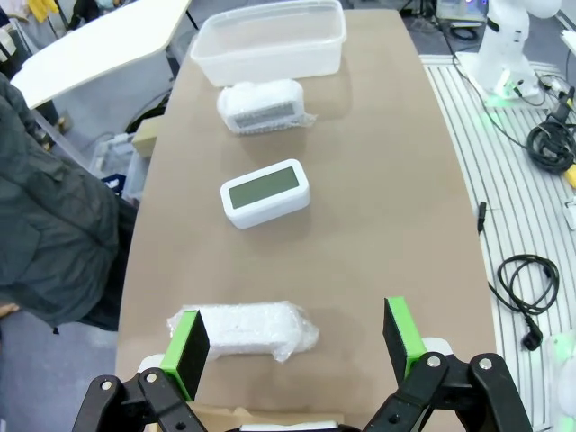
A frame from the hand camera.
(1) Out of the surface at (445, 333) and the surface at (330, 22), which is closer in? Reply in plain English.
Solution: That would be the surface at (445, 333).
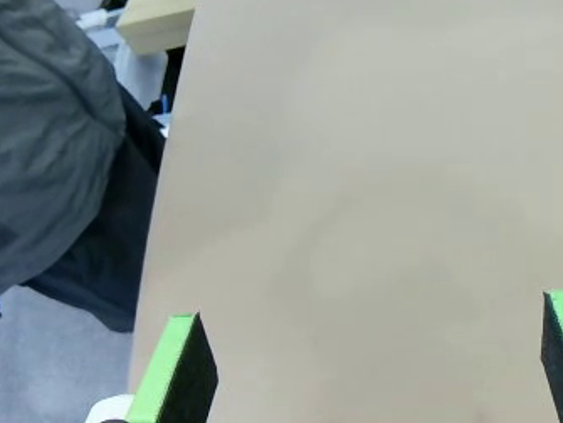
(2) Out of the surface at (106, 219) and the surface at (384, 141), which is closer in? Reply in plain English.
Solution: That would be the surface at (384, 141).
